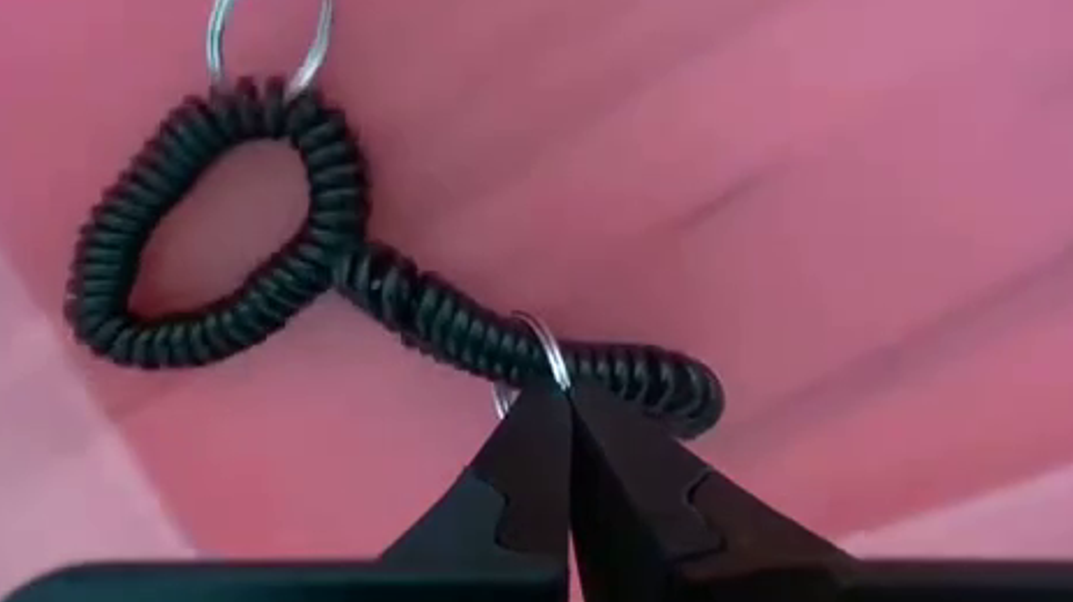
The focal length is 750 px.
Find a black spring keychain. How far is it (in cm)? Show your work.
Location: (225, 232)
Opposite edges: (83, 342), (368, 181)
Apparent size = sqrt((368 - 83)**2 + (342 - 181)**2) = 327 px
Real size ~ 5.6 cm
Distance = focal length * real size / apparent size = 750 * 5.6 / 327 = 12.8 cm
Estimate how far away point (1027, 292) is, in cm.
12.6
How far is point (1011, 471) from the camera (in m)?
0.135
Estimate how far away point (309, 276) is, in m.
0.120
